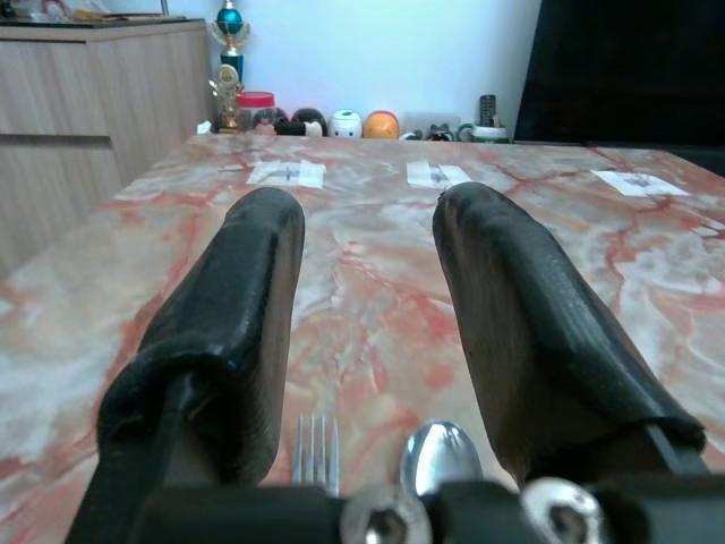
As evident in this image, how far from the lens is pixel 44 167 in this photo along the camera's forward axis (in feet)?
2.736

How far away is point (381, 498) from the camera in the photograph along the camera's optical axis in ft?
0.173

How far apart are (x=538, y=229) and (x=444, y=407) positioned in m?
0.222

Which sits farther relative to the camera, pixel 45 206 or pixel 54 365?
pixel 45 206

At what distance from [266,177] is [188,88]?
2.048 ft

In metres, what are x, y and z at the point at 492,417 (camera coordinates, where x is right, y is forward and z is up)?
(0.023, 0.081, -0.027)

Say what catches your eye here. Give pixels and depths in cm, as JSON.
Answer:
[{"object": "fork tines", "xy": [314, 448], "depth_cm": 24.7}]

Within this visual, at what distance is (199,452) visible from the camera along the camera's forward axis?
0.217ft

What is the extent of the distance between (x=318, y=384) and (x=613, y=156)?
743mm

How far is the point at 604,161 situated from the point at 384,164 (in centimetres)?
38.5

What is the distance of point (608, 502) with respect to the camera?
5.4 centimetres

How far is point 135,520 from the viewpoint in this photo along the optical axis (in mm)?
53

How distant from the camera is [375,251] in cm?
44.9

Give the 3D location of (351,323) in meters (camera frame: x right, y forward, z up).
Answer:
(-0.008, 0.345, -0.043)

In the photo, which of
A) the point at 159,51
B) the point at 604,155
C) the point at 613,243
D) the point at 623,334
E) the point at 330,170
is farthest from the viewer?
the point at 159,51

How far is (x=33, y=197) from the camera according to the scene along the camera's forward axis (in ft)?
2.836

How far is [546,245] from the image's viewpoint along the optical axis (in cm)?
6.9
